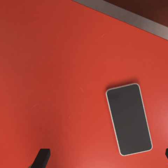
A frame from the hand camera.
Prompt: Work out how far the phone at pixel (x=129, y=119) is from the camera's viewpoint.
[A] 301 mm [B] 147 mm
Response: [A]

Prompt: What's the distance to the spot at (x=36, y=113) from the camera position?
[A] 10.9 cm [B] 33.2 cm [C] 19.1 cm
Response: [B]

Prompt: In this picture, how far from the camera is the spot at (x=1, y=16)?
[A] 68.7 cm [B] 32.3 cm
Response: [B]

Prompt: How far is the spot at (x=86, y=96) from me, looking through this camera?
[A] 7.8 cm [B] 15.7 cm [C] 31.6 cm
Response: [C]

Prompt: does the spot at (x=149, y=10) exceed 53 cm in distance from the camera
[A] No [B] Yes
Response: [B]

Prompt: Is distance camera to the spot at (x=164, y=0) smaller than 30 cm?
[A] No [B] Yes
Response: [A]

